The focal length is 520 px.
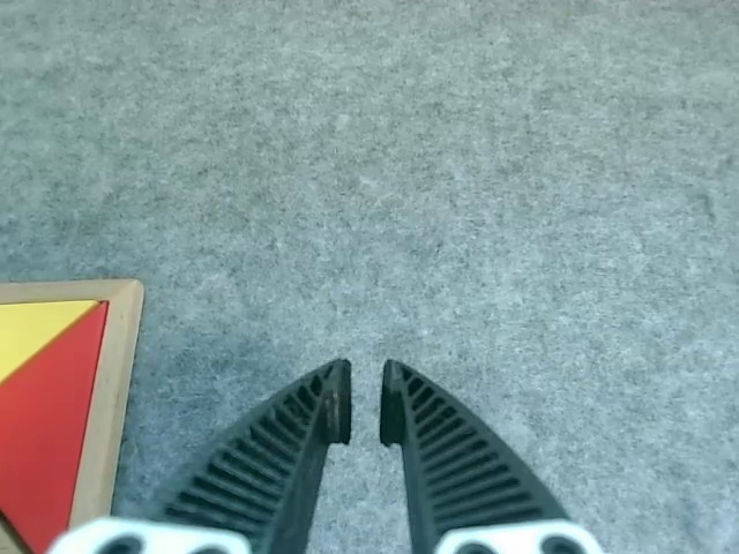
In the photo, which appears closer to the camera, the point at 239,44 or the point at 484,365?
the point at 484,365

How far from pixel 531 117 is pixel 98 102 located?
8.50 inches

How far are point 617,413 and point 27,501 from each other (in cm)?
21.1

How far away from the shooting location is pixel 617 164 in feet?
0.81

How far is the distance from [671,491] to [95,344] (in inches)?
8.58

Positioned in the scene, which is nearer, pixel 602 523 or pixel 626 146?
pixel 602 523

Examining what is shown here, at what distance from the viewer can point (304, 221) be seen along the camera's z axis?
0.761ft

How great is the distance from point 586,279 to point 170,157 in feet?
0.65

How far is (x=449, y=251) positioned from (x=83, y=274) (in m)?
0.15

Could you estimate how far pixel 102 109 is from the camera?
259 mm

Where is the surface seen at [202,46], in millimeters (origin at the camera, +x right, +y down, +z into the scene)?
(-96, -123, 278)

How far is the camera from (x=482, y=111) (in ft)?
0.86

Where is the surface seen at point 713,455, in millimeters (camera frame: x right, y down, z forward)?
(121, 65, 191)

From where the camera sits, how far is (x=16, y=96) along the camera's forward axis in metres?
0.26

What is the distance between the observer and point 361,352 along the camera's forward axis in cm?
20.6

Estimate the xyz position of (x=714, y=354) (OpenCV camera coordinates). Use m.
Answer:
(0.131, 0.031, 0.207)

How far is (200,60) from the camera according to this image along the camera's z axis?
0.27 m

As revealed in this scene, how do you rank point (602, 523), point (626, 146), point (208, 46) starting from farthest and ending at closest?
point (208, 46), point (626, 146), point (602, 523)

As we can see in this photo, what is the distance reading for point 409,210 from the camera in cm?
23.5

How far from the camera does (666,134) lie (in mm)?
255

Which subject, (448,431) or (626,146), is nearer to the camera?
(448,431)

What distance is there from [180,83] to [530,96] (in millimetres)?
178

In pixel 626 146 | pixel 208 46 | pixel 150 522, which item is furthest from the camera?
pixel 208 46
